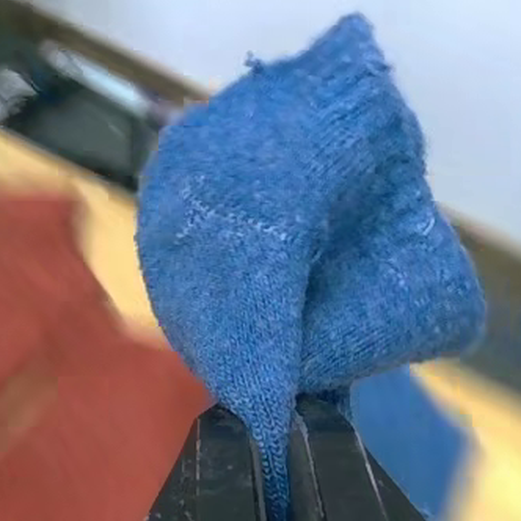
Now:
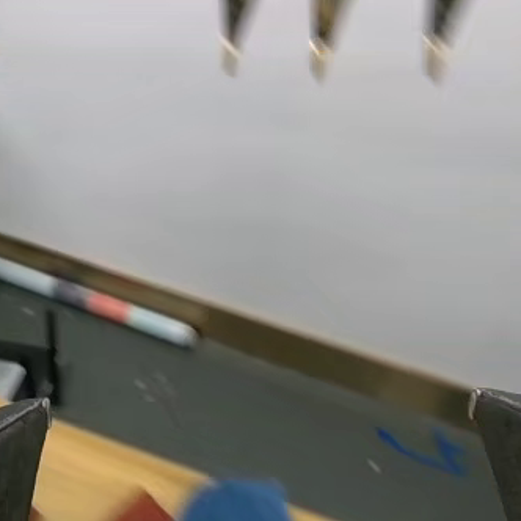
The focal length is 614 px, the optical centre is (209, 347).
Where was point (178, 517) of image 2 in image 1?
hidden
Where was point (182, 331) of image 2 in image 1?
hidden
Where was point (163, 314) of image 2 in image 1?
hidden
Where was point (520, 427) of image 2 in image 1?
on the gripper
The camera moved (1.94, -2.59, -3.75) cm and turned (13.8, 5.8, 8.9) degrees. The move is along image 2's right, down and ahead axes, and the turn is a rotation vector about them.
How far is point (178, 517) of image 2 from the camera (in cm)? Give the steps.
Match in image 1: hidden, so can't triangulate
Estimated depth ≈ 30.8 cm
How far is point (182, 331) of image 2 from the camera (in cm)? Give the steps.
Match in image 1: hidden, so can't triangulate
Estimated depth ≈ 130.7 cm
